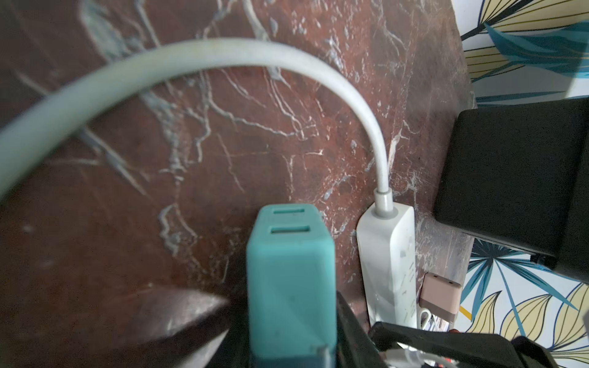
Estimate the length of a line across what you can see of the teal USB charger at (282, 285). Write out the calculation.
Actual size ≈ 2.5 cm
Edges: (247, 287), (335, 284)
Apparent size = sqrt((335 - 247)^2 + (287 - 284)^2) = 88 px
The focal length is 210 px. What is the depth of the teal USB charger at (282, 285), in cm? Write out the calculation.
Distance from the camera = focal length * actual size / apparent size = 210 * 2.5 / 88 = 6.0 cm
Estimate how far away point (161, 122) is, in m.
0.063
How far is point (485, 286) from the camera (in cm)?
61.1
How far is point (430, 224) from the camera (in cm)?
27.4
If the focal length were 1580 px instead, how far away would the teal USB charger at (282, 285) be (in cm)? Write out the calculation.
Distance from the camera = focal length * actual size / apparent size = 1580 * 2.5 / 88 = 44.9 cm
